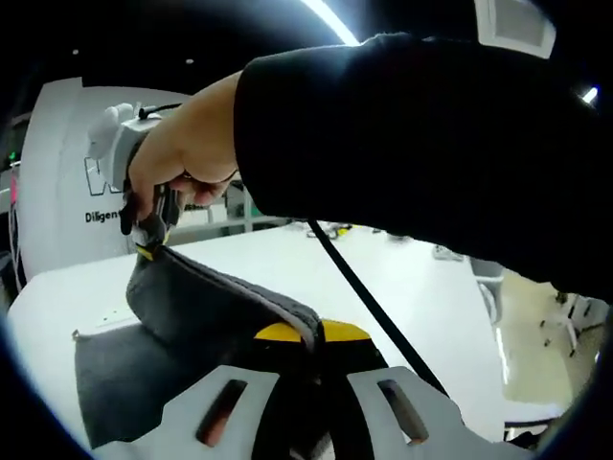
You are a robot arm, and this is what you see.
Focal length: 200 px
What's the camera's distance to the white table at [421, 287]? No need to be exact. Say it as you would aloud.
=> Seventeen inches
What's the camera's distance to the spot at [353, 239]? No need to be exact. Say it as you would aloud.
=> Forty inches
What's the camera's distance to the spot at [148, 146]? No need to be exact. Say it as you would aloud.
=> Four inches
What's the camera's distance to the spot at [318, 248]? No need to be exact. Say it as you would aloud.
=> Thirty-three inches
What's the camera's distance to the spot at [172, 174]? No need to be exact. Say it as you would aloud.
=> Five inches
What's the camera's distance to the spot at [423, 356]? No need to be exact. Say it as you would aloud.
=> Eight inches
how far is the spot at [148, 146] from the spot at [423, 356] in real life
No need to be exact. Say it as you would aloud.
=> Fourteen inches
